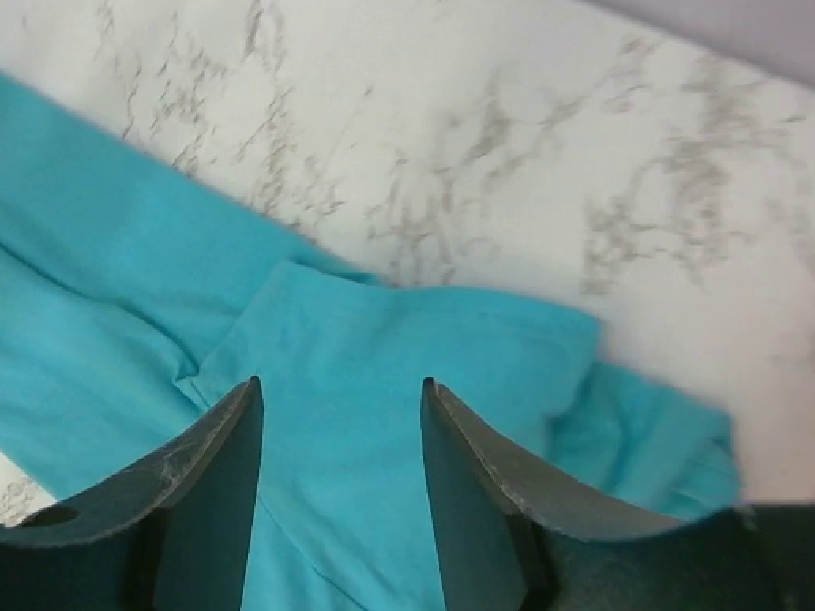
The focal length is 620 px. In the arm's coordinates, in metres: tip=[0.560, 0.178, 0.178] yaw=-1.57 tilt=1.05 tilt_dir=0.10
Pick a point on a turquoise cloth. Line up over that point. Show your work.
Turquoise cloth: pixel (75, 296)
Where the gripper would land: (395, 409)
Error right in the picture ≈ -0.182 m
Error up in the picture ≈ 0.065 m
Picture right, in the arm's axes = (cos(yaw), sin(yaw)) = (cos(-1.57), sin(-1.57)) = (0.001, -1.000)
Picture up, in the arm's axes = (-sin(yaw), cos(yaw)) = (1.000, 0.001)
Move = error right × picture right + error up × picture up = -0.182 × (0.001, -1.000) + 0.065 × (1.000, 0.001) = (0.065, 0.182) m
New position = tip + move = (0.560, 0.178) + (0.065, 0.182) = (0.625, 0.360) m
Length of the move = √(0.065² + 0.182²) = 0.193 m
Lined up to begin with (within 0.02 m)? 0.193 ≥ 0.02, so no
